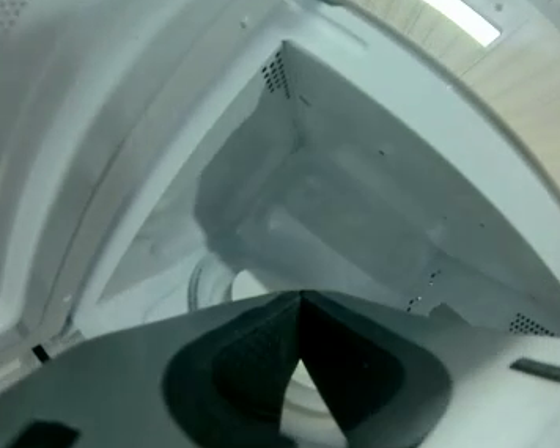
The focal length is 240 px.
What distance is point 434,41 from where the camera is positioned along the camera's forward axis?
66.70 inches

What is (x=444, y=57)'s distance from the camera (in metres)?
1.780

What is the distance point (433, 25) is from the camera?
153.3 cm

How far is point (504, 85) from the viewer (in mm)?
1489

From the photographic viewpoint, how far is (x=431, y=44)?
175.9 centimetres
